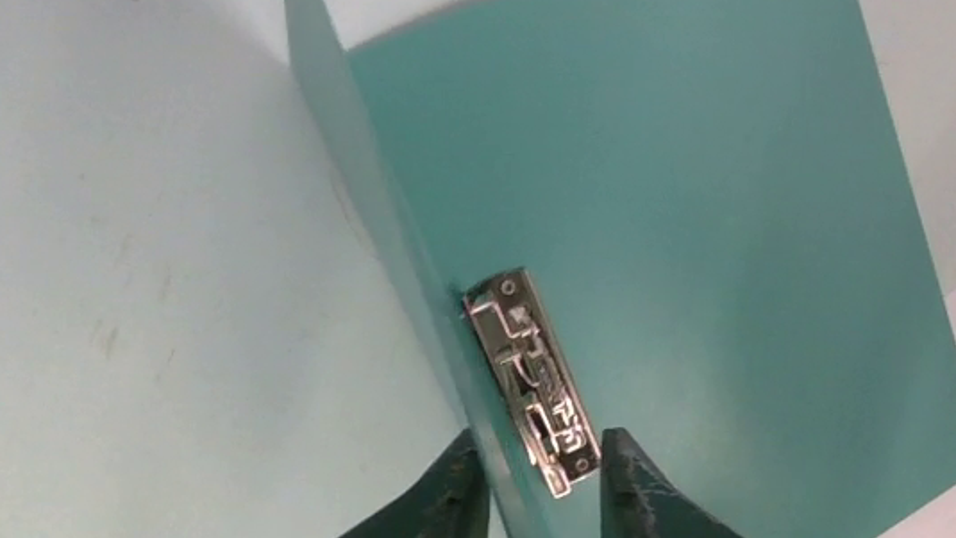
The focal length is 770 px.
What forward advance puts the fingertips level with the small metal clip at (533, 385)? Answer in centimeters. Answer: 11.6 cm.
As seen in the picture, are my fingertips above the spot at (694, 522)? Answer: Yes.
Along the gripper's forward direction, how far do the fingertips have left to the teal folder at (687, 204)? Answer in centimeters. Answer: 19.2 cm ahead.
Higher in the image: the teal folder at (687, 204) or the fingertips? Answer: In the image, the teal folder at (687, 204) appears higher than the fingertips.
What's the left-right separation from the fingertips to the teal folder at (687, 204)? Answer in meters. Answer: 0.062 m to the right, roughly.
